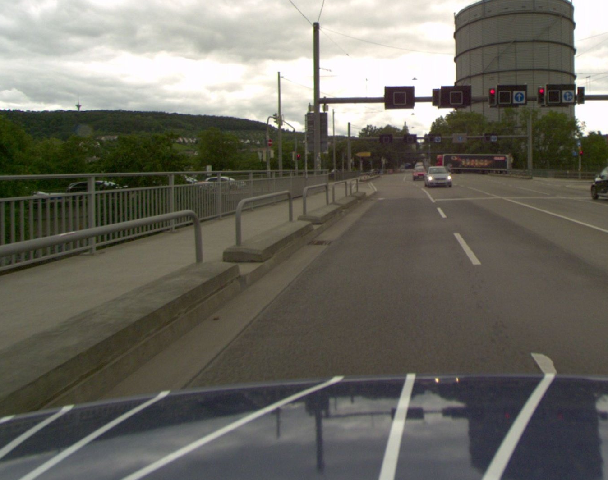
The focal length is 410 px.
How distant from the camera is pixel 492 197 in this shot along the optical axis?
62.9 feet

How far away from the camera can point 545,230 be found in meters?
9.12

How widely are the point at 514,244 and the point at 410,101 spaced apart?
55.3 ft

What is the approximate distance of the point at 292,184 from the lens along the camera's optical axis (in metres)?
18.6

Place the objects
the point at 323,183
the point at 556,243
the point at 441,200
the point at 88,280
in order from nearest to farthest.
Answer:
1. the point at 88,280
2. the point at 556,243
3. the point at 441,200
4. the point at 323,183

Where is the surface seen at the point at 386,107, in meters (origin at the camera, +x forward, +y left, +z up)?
(22.93, -4.79, 7.69)

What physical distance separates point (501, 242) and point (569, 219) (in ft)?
14.6

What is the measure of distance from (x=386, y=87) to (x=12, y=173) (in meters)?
23.9

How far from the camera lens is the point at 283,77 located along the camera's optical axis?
137ft

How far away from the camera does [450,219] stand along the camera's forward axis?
1232 centimetres

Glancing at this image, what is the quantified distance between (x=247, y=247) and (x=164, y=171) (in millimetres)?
21818

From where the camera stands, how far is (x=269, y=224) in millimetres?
11839

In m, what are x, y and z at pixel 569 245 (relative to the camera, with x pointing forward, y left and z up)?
(7.32, -5.26, -0.21)

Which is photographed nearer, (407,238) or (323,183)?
(407,238)

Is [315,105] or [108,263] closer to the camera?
[108,263]

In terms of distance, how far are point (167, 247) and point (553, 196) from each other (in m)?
18.9

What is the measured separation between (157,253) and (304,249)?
2.62 m

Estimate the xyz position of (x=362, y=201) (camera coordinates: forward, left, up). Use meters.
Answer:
(18.50, -2.71, 1.68)

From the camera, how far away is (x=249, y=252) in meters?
7.21

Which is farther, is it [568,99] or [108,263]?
[568,99]

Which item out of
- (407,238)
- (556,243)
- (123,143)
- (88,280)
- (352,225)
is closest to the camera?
(88,280)

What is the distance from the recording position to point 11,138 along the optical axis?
30.9m

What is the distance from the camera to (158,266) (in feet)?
24.6
